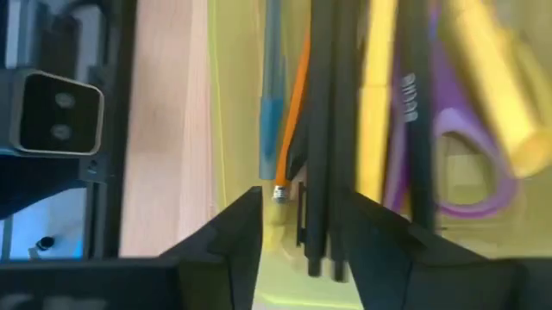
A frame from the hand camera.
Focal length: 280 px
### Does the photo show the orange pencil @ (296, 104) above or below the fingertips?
above

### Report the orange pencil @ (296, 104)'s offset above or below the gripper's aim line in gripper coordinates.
up: 32 millimetres

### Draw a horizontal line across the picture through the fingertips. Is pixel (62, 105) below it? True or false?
false

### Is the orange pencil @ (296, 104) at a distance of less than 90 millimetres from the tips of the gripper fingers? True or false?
true

